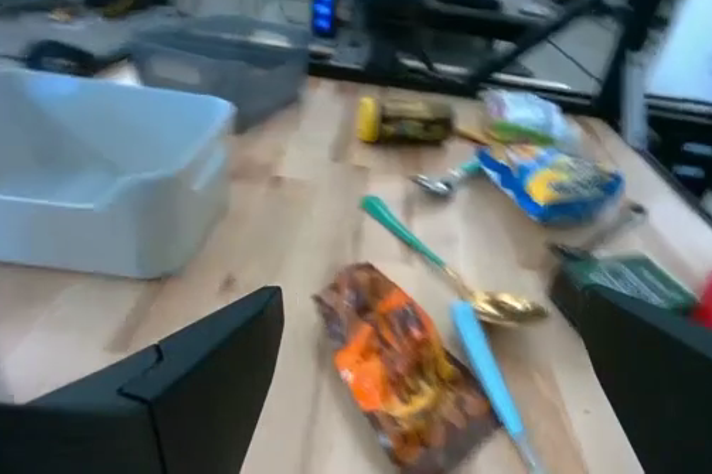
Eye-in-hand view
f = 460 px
How much lateral travel brings the tool tip in line with the orange-brown snack packet? Tell me briefly.
For the orange-brown snack packet: 0.005 meters to the left.
Along the approach vector, what's the offset from the TCP to the orange-brown snack packet? Tell me briefly.
I'd say 0.113 meters.
